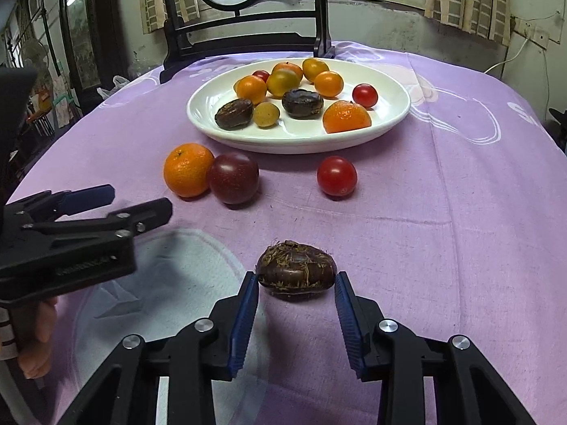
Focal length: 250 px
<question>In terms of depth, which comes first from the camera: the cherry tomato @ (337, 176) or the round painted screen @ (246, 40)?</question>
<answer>The cherry tomato.</answer>
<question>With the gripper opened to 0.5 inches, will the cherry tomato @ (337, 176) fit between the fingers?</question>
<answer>Nope.</answer>
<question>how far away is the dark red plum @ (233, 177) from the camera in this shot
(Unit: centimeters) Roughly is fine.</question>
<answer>About 17 centimeters.</answer>
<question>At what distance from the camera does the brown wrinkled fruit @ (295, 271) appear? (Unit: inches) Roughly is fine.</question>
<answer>About 5 inches.</answer>
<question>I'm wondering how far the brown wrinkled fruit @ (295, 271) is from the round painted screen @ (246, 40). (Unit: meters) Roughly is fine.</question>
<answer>About 0.49 meters.</answer>
